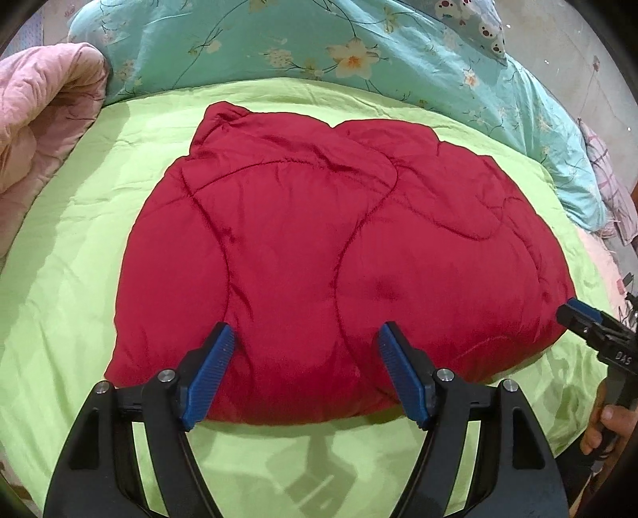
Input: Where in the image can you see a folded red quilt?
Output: (319, 255)
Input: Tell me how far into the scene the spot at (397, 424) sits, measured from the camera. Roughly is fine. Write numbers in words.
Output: sixteen centimetres
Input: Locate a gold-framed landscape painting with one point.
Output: not found
